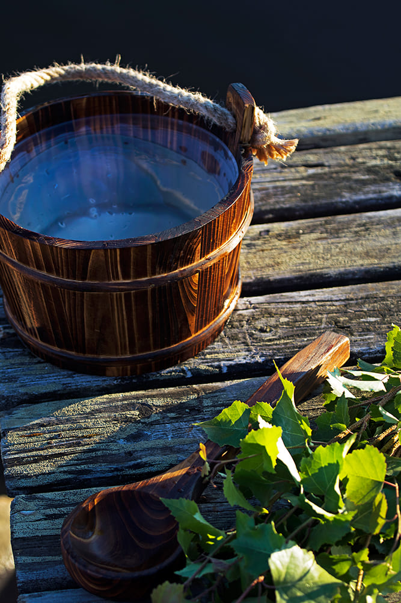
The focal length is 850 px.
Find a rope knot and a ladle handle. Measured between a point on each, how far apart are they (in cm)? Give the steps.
Rope knot: pixel (269, 139), depth ≈ 84.8 cm
Ladle handle: pixel (269, 393), depth ≈ 80.0 cm
Gap in the image plane ≈ 24.8 cm
Depth gap = 84.8 − 80.0 = 4.8 cm
Straight-line distance = √(gap in the image plane² + depth gap²) = √(24.8² + 4.8²) = 25.3 cm
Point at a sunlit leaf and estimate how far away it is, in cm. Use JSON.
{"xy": [291, 418], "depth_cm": 69.8}
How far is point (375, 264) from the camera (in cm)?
101.1
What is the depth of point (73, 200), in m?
0.962
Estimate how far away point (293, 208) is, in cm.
108.8
